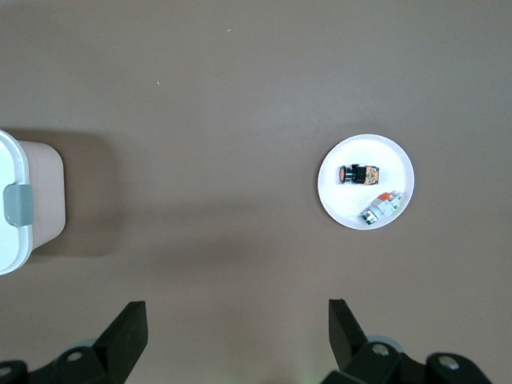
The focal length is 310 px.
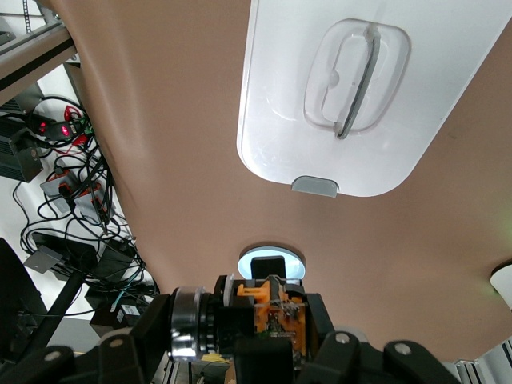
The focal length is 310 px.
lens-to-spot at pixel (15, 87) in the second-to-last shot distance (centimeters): 60.2
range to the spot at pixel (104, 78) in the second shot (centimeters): 51.5
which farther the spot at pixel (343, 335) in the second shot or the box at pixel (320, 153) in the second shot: box at pixel (320, 153) in the second shot
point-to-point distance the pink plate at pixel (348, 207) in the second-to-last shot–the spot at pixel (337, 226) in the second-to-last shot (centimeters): 4.5
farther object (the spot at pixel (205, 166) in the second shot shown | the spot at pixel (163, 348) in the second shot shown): spot at pixel (205, 166) in the second shot shown
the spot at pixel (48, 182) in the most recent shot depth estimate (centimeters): 68.9
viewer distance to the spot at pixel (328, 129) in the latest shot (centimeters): 37.1
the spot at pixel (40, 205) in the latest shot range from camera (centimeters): 78.2
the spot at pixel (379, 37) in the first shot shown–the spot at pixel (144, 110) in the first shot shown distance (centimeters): 46.8
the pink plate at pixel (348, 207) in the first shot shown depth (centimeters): 61.6
